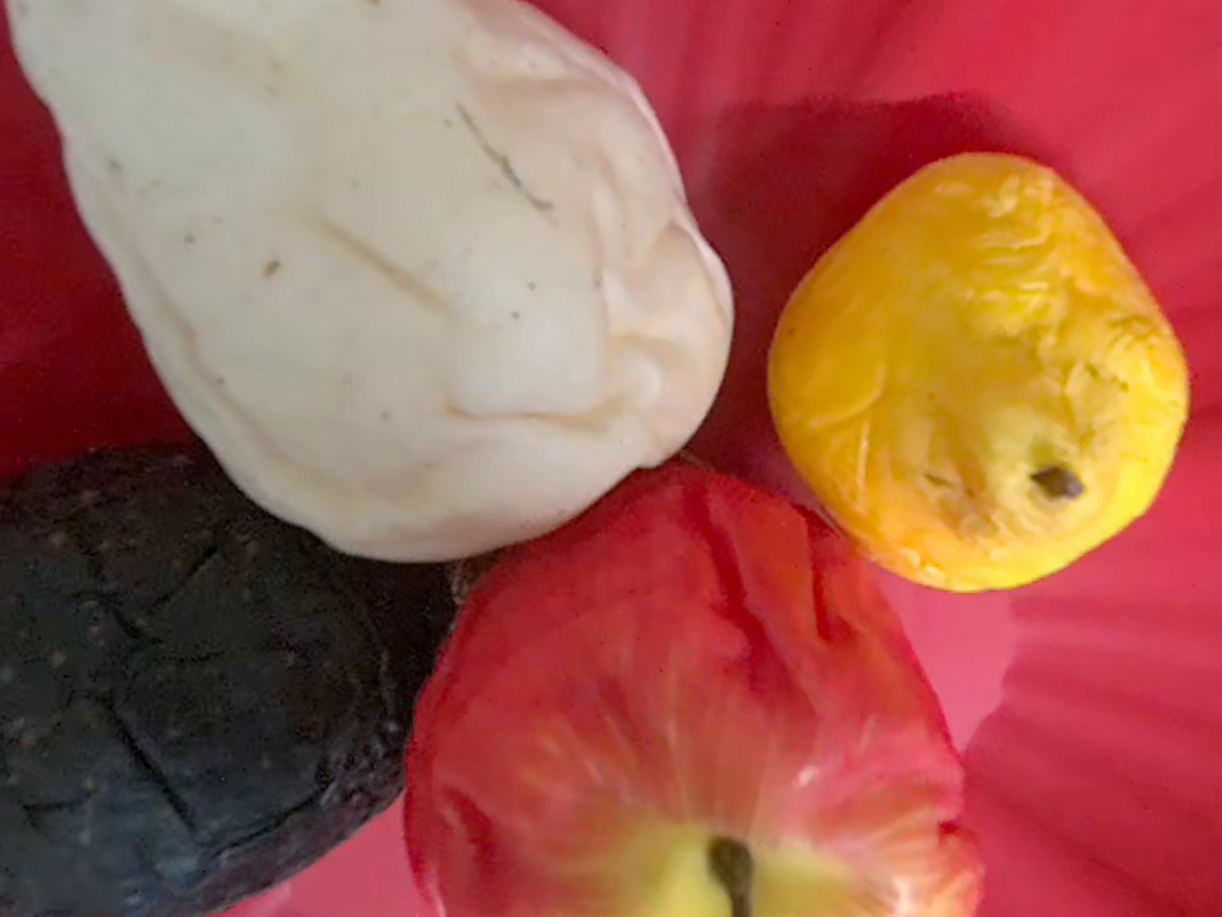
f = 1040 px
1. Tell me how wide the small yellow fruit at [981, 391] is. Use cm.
5.0
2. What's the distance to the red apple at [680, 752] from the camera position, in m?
0.109
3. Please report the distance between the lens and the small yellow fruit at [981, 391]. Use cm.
12.7
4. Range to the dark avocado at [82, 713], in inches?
4.6
